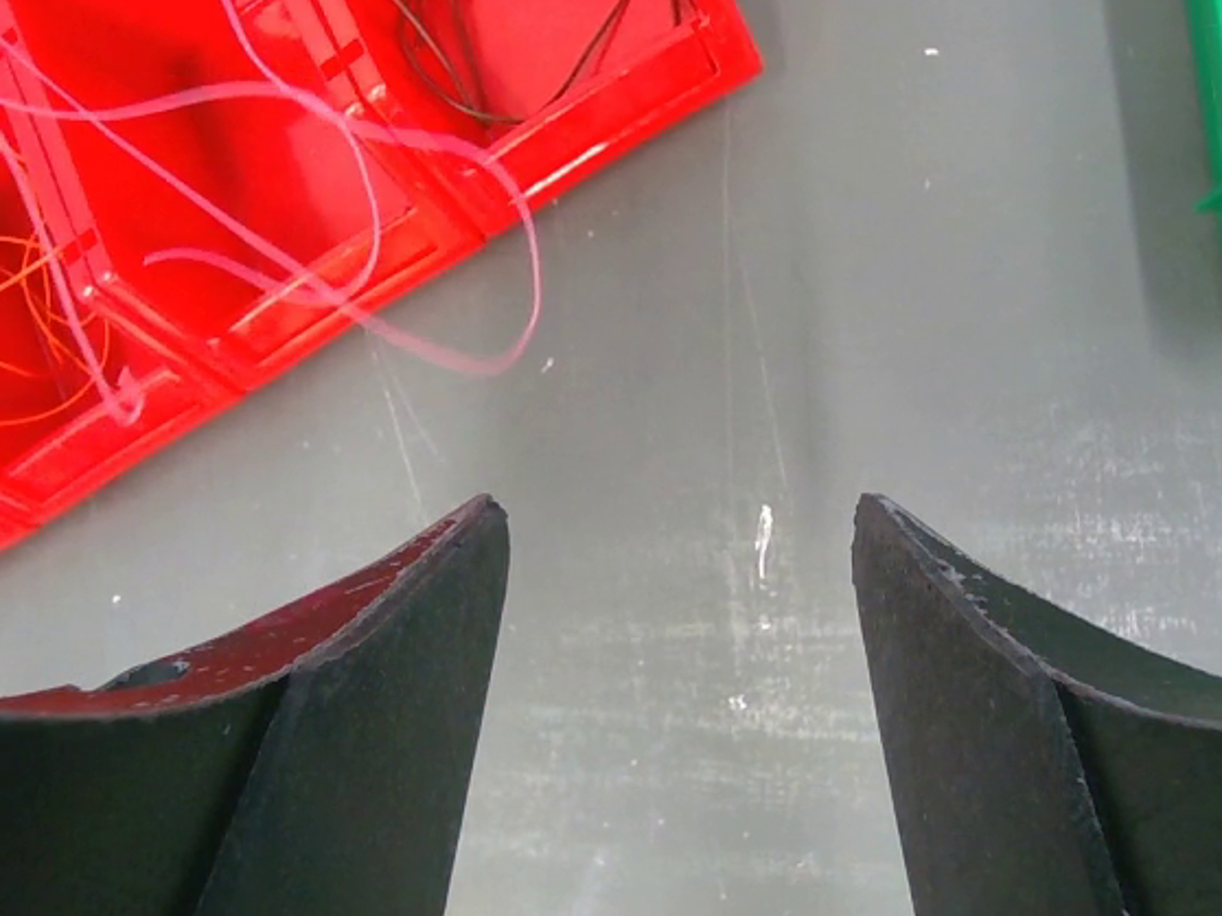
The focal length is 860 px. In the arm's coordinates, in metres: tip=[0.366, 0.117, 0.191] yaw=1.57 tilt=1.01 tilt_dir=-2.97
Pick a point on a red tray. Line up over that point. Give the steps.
Red tray: at (110, 7)
Spot straight below the gripper: (807, 505)
Gap right in the image ≈ -0.279 m
Gap up in the image ≈ 0.201 m
Image right, in the arm's axes = (cos(yaw), sin(yaw)) = (cos(1.57), sin(1.57)) = (0.001, 1.000)
Image up, in the arm's axes = (-sin(yaw), cos(yaw)) = (-1.000, 0.001)
Move = gap right × image right + gap up × image up = -0.279 × (0.001, 1.000) + 0.201 × (-1.000, 0.001) = (-0.201, -0.279) m
Goal = tip + move = (0.366, 0.117) + (-0.201, -0.279) = (0.165, -0.162) m
Distance to move = √((-0.201)² + (-0.279)²) = 0.344 m
Lined up to begin with (within 0.02 m)? 0.344 ≥ 0.02, so no
